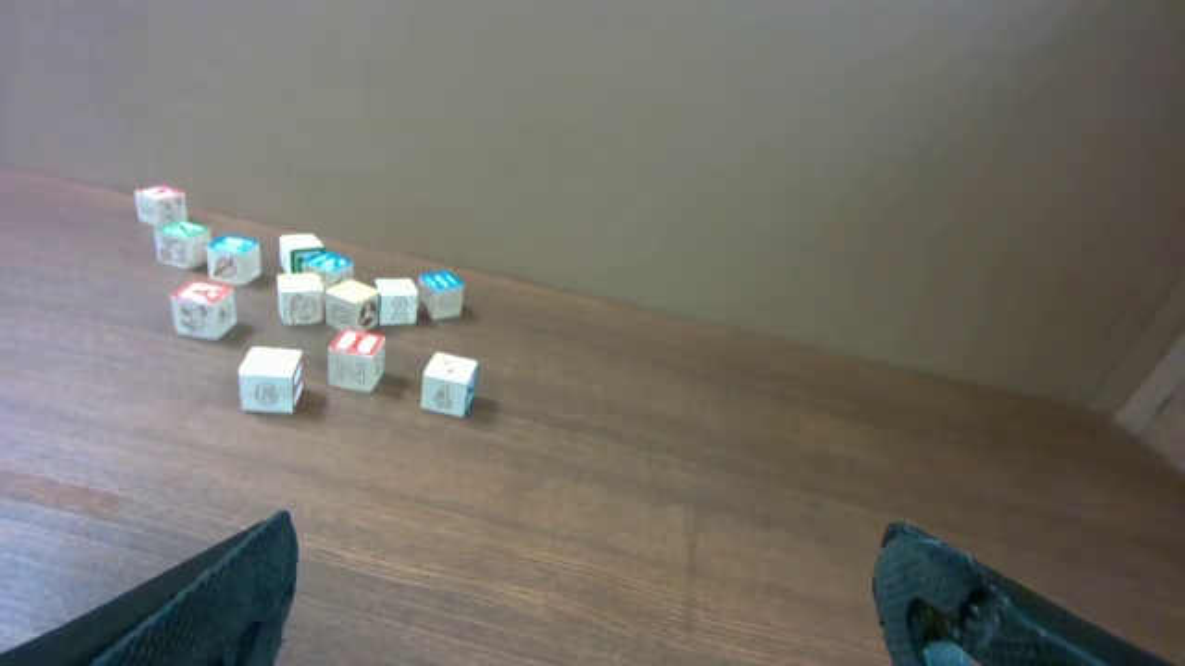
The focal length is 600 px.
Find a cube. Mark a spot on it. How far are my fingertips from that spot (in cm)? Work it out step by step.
Where the fingertips would meet: pixel (585, 551), depth ≈ 9.5 cm
Cube: pixel (269, 369), depth ≈ 36.4 cm
Ahead = object depth - fingertip depth = 36.4 - 9.5 = 26.9 cm
Right of the fingertips ≈ -19.3 cm
Down from the fingertips ≈ -1.2 cm
Straight-line distance = sqrt(ahead^2 + right^2 + down^2) = sqrt(26.9^2 + (-19.3)^2 + (-1.2)^2) = 33.1 cm
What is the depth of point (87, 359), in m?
0.383
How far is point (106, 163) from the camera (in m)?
0.623
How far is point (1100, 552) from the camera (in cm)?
41.6
